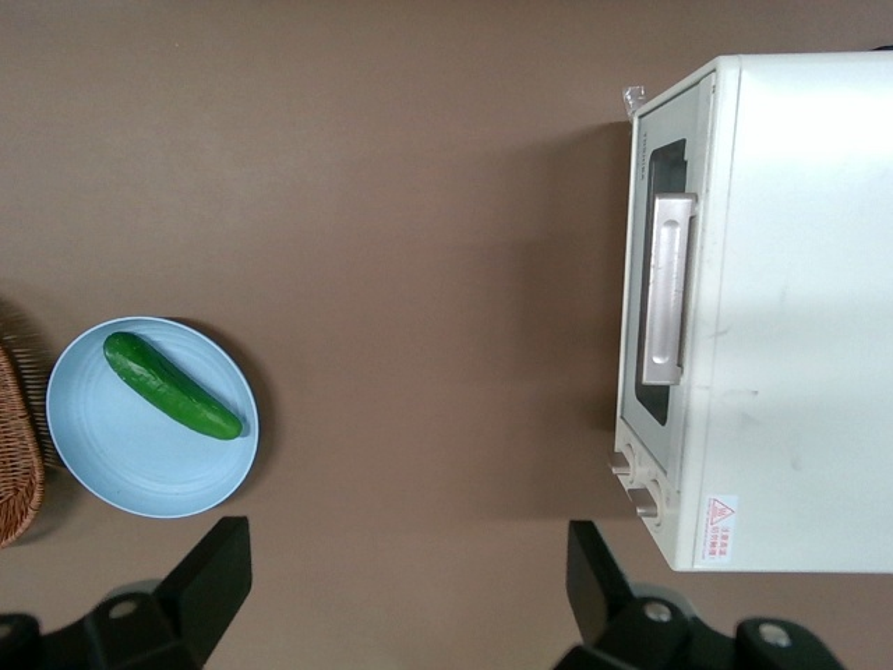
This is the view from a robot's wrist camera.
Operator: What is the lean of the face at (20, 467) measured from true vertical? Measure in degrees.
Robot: 82 deg
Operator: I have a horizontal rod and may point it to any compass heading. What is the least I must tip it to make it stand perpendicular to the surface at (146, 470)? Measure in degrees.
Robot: 86 deg
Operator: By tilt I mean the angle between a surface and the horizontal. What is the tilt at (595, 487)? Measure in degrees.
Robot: 0 deg
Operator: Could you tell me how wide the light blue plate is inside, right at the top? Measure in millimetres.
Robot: 212 mm
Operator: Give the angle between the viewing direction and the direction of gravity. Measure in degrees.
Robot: 12 deg
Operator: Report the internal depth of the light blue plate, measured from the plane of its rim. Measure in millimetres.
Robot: 16 mm
